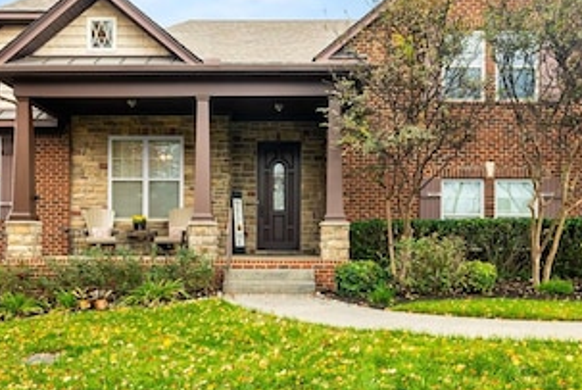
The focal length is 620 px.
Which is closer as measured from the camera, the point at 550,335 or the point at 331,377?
the point at 331,377

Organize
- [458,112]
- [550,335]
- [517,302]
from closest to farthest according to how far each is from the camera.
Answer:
[550,335]
[517,302]
[458,112]

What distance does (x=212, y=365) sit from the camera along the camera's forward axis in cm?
577

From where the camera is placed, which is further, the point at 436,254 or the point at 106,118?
the point at 106,118

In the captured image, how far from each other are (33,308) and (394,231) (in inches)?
252

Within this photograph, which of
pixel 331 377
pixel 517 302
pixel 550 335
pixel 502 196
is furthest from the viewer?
pixel 502 196

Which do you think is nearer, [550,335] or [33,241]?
[550,335]

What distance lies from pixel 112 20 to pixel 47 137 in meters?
2.86

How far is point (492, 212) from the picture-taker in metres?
13.0

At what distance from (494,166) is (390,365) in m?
8.34

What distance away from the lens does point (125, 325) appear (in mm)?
7791

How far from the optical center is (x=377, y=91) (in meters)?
10.3

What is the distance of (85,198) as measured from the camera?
13052 millimetres

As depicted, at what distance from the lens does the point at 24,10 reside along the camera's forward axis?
13.8 meters

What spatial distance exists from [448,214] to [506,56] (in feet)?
12.4

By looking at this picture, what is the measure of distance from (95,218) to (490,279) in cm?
745

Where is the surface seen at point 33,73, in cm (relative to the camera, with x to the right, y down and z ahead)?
(-466, -219, 1120)

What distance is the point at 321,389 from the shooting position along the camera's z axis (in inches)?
198

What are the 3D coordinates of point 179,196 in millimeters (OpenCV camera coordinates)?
(-2339, 39, 13032)

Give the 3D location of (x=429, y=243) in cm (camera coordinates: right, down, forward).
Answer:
(226, 79, 1027)

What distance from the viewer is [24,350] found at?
674 cm

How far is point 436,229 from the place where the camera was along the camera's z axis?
37.9 ft

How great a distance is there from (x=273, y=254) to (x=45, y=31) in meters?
6.32
